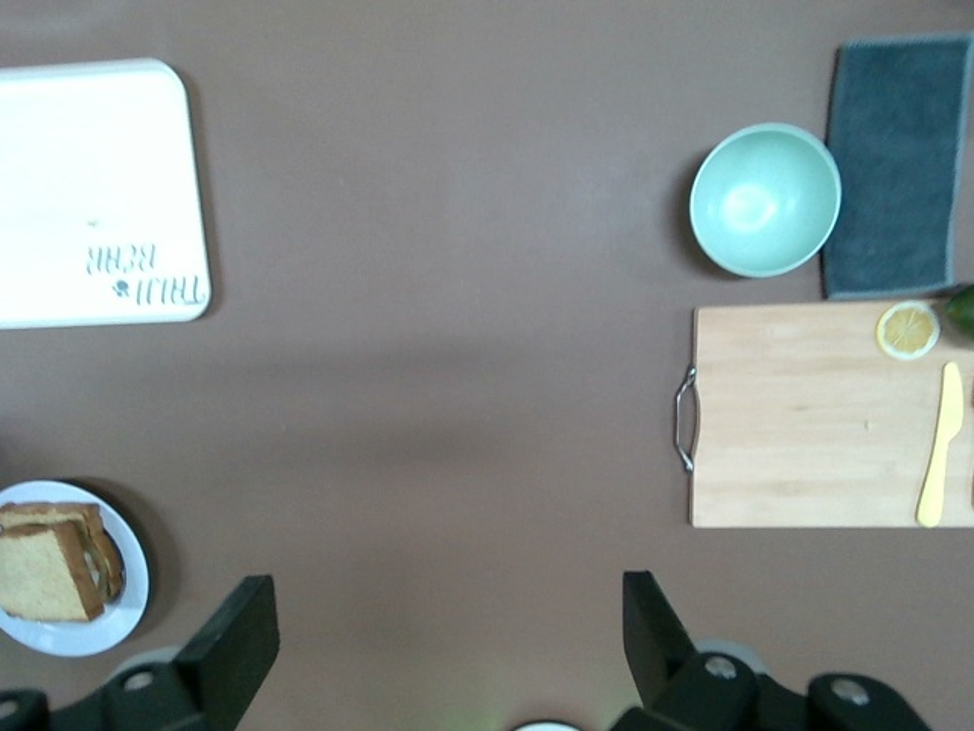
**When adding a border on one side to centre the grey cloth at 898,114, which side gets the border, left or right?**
right

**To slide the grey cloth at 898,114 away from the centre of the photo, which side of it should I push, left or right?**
left

